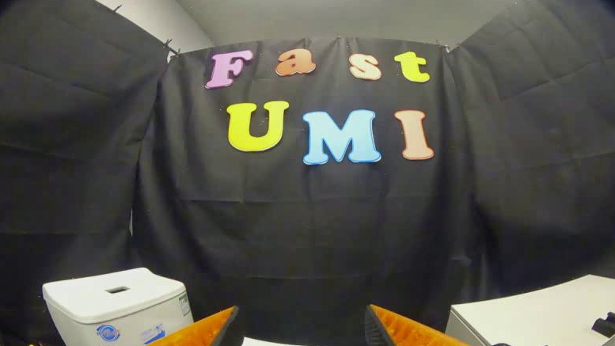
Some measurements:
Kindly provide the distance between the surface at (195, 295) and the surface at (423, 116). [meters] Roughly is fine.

1.52 m

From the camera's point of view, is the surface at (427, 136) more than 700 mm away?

yep

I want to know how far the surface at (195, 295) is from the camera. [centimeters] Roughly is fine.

104 cm

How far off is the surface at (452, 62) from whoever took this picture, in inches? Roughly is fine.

48 in

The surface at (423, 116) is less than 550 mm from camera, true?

nope

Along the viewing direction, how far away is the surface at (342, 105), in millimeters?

1228 mm

